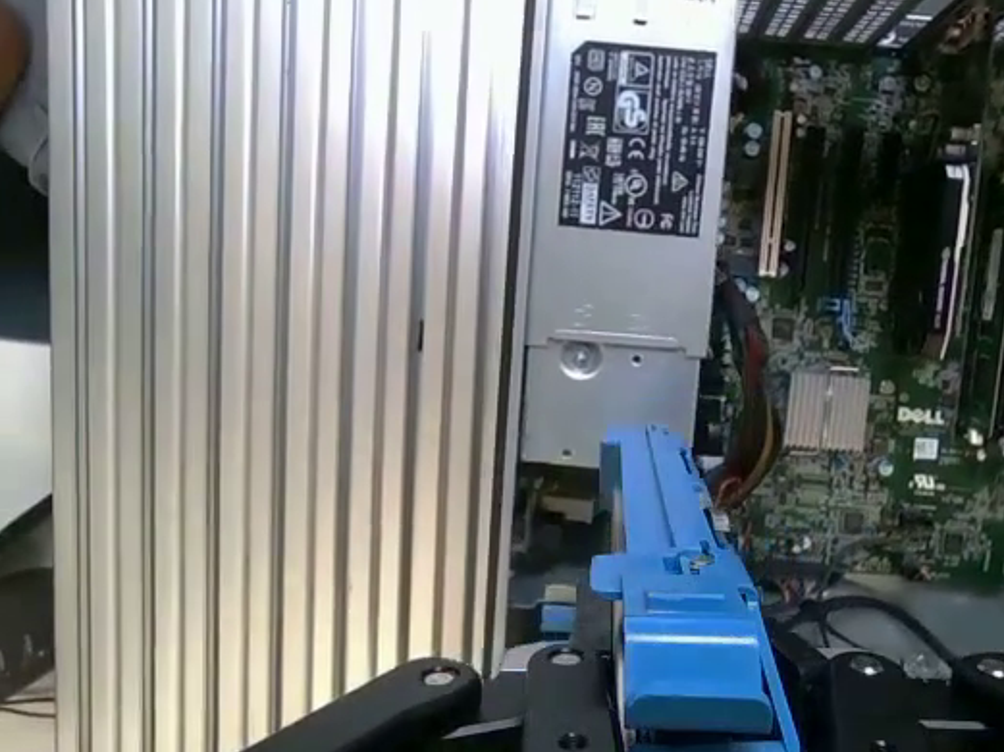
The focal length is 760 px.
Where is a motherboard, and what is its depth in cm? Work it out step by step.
Location: (985, 297)
Opposite edges: (971, 58), (971, 583)
Size in pixels = 583 - 58 = 525 px
Real size ≈ 28.3 cm
Depth = focal length · real size / size in pixels = 760 · 28.3 / 525 = 41.0 cm
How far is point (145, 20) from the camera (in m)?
0.431
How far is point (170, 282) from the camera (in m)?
0.444
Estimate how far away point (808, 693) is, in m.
0.105
